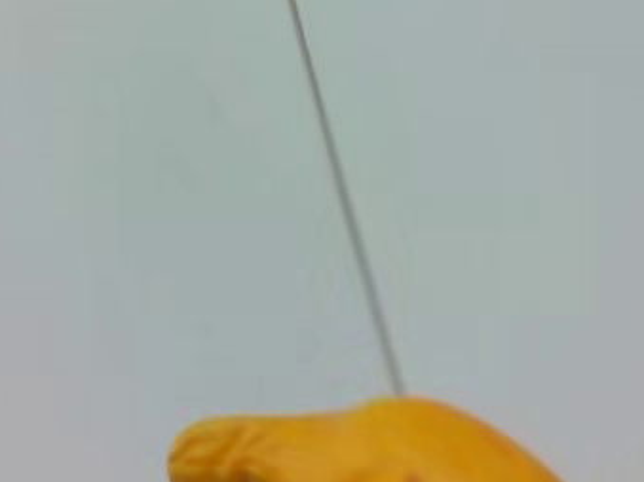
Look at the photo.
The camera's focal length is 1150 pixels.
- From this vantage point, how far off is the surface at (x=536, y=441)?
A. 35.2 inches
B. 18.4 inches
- B
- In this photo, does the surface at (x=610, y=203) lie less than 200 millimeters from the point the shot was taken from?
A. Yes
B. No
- B
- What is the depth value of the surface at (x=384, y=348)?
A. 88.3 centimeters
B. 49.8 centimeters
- B
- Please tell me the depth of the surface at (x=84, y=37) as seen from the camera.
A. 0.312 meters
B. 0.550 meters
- B
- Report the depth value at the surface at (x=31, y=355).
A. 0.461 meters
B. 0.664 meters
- B
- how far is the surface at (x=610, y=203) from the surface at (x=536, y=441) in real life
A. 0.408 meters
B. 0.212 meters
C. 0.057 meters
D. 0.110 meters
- D
